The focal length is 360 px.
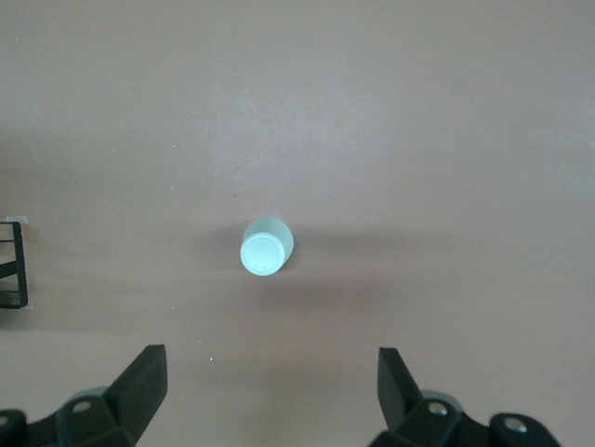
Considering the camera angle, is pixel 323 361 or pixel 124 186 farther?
pixel 323 361

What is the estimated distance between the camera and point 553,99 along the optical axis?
49.7 centimetres

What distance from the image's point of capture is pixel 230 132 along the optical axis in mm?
508

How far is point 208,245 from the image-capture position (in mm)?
533

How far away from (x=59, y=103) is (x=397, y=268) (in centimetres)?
54.1

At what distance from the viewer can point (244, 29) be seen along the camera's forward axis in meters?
0.49

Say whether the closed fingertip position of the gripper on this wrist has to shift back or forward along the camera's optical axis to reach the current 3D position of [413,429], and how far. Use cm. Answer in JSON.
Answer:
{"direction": "back", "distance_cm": 6.7}

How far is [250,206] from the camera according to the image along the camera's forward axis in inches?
20.61

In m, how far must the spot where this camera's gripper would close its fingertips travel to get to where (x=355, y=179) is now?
0.39

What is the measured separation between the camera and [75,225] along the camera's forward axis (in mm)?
530

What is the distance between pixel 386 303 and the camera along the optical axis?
21.38 inches

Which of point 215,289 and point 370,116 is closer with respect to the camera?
point 370,116

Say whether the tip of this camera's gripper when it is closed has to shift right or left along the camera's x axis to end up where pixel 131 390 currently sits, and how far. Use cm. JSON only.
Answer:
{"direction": "left", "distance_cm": 4.5}

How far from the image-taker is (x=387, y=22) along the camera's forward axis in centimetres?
48.4

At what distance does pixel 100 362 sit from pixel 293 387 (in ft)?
1.00

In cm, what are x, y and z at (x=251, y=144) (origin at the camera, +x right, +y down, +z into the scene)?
(-6.9, -11.3, 51.0)

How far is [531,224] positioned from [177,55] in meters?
0.56

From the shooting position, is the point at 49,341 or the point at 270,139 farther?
the point at 49,341

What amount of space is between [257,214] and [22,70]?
38.3 centimetres

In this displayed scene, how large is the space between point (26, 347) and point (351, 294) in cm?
51.5

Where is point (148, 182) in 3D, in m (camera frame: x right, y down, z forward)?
(-0.220, -0.062, 0.520)

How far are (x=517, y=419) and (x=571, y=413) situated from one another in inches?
25.46

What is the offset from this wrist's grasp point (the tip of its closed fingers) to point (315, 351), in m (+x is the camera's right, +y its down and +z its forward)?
(0.035, 0.136, 0.392)

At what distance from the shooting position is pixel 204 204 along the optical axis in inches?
20.63

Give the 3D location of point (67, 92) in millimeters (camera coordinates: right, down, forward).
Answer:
(-328, -186, 502)
